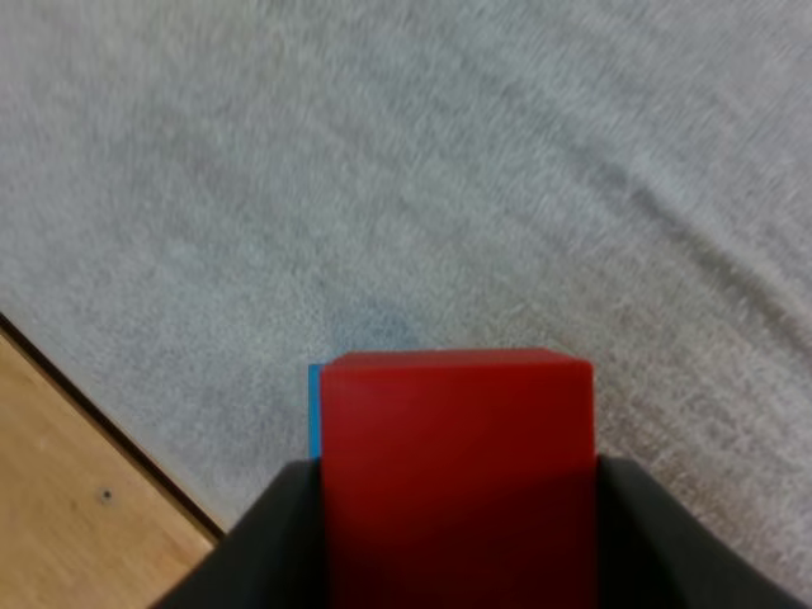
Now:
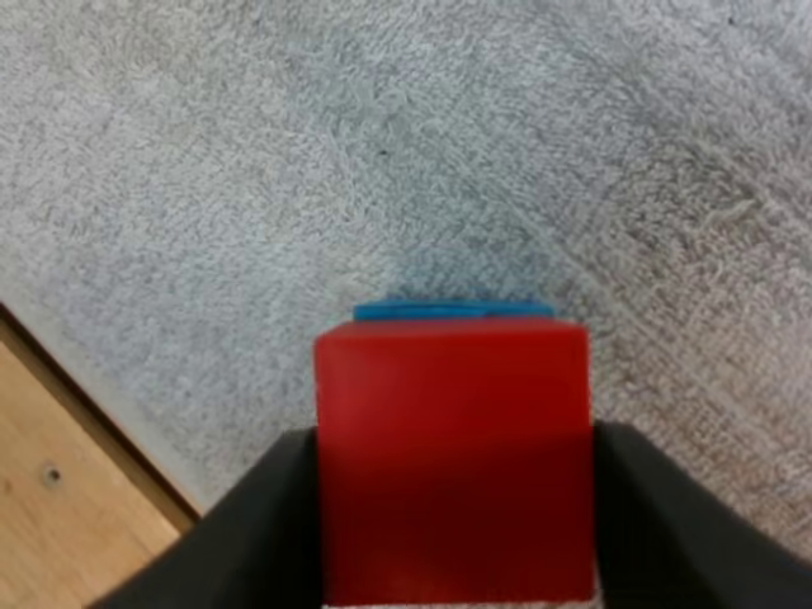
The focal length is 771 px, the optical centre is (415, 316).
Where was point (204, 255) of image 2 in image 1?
[212, 347]
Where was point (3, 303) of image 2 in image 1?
[75, 385]
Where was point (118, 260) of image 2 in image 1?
[157, 353]
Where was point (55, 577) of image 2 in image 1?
[105, 564]
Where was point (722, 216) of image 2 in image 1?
[506, 313]
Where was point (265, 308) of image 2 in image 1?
[250, 377]
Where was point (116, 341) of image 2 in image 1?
[154, 403]
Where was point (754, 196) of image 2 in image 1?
[521, 302]
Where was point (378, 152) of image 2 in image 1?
[318, 284]
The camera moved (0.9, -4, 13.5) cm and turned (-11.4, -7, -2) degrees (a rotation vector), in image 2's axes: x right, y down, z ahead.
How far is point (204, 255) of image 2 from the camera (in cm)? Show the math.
Match in image 1: (212, 347)
Lens distortion: small
With the camera's turn undone = (212, 347) rotated by (11.4, 7, 2) degrees = (310, 188)
Disparity in x = 310 − 204 = 106 px
Pixels from centre = 310 − 415 = -105 px
Depth = (focal length × move right − pixels from centre × move ahead) ÷ disparity = (771 × 0.9 − (-105) × 13.5) ÷ 106 = (693.9 − (-1417.5)) ÷ 106 = 2111.4 ÷ 106 = 19.9 cm
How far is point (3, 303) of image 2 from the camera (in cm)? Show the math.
Match in image 1: (75, 385)
Lens distortion: small
With the camera's turn undone = (75, 385) rotated by (11.4, 7, 2) degrees = (182, 221)
Disparity in x = 182 − 3 = 179 px
Pixels from centre = 182 − 415 = -233 px
Depth = (focal length × move right − pixels from centre × move ahead) ÷ disparity = (771 × 0.9 − (-233) × 13.5) ÷ 179 = (693.9 − (-3145.5)) ÷ 179 = 3839.4 ÷ 179 = 21.4 cm
